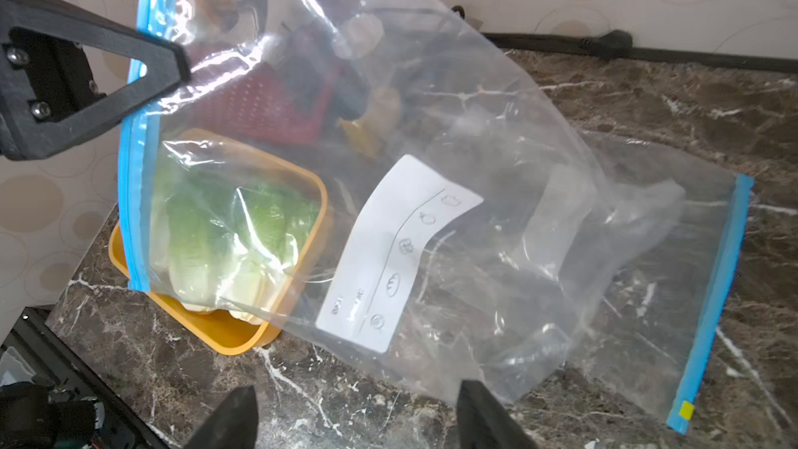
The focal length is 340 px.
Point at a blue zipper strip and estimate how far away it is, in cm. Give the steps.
Pixel: (726, 260)
Endpoints: (676, 430), (749, 177)
Span in pixels = √((749 − 676)² + (430 − 177)²) = 263 px
Actual span ≈ 26.6 cm
Distance = focal length × actual span / span in pixels = 340 × 26.6 / 263 = 34.4 cm
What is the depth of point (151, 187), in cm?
18.9
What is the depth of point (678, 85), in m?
0.43
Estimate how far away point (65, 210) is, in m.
0.69
